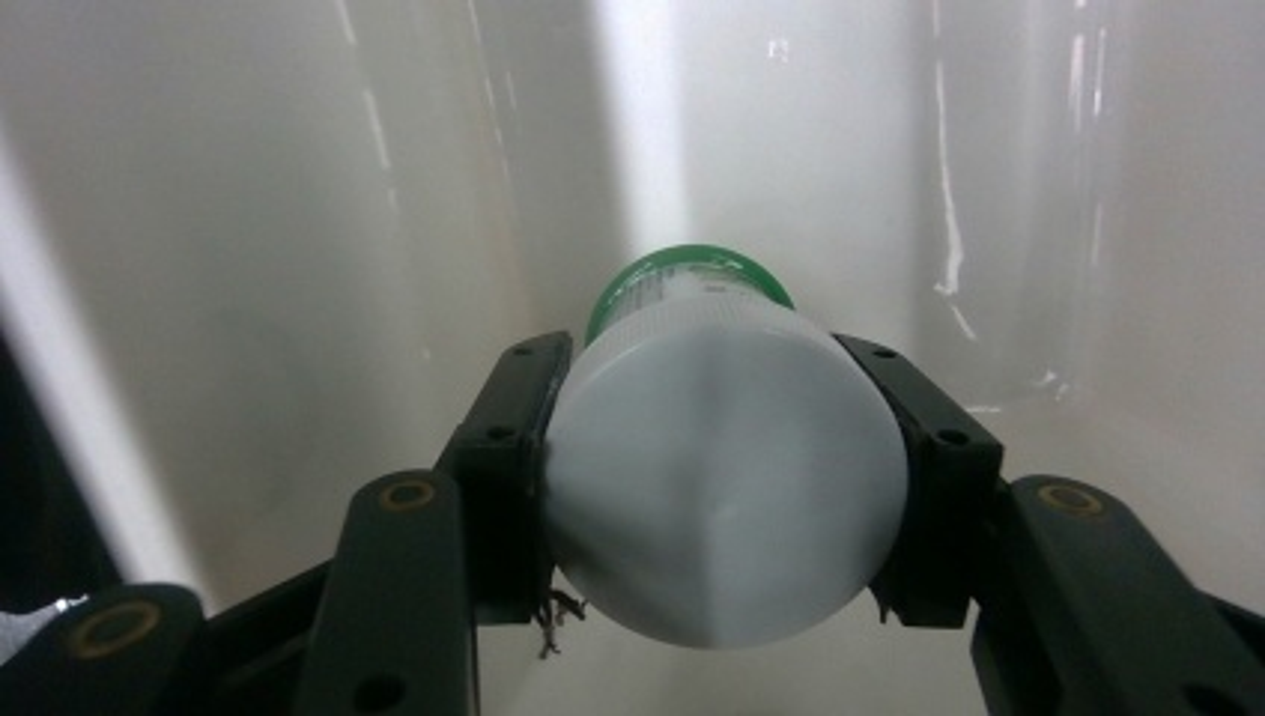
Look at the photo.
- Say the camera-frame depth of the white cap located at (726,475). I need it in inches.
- 3.0 in
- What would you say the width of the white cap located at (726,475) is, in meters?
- 0.042 m
